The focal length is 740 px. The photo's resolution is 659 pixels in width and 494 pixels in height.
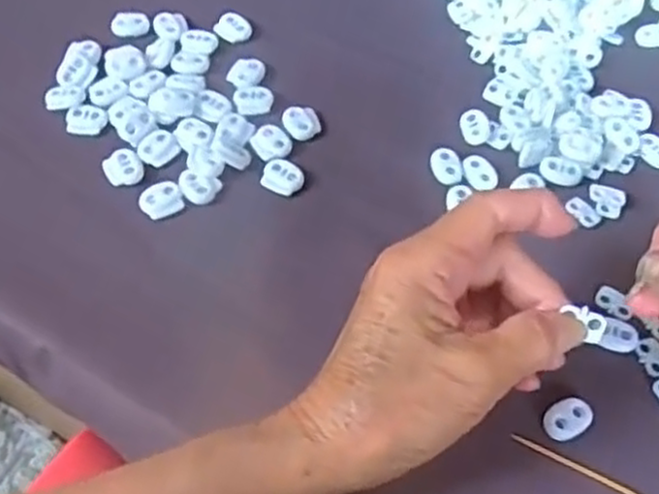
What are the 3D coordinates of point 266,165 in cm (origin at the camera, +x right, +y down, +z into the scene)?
(-3.3, -4.4, 39.6)

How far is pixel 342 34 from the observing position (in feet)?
1.53

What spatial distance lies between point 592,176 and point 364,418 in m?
0.22

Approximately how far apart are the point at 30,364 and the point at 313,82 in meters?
0.22

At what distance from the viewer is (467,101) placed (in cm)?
43.1

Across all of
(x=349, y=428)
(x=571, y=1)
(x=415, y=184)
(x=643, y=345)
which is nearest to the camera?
(x=349, y=428)

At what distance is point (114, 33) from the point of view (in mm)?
448

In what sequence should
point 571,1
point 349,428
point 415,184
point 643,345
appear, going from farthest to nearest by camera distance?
point 571,1 > point 415,184 > point 643,345 > point 349,428

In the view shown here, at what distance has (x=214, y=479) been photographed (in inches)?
10.25

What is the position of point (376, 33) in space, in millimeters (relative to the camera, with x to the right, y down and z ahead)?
(29, -134, 468)

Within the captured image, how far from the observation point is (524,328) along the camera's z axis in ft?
0.91

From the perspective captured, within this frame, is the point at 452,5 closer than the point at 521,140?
No

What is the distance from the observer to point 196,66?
435 millimetres

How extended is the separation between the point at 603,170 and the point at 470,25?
125mm

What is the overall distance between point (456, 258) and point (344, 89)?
18.8 cm

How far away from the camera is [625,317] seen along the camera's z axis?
36.6 centimetres

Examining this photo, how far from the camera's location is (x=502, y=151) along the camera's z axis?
1.354 ft

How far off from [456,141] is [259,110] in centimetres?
11.2

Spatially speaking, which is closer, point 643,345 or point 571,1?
point 643,345

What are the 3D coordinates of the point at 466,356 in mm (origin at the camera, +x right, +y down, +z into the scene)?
(48, 39, 266)

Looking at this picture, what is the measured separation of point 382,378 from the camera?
26.3 cm

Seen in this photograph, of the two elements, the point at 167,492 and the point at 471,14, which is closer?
the point at 167,492
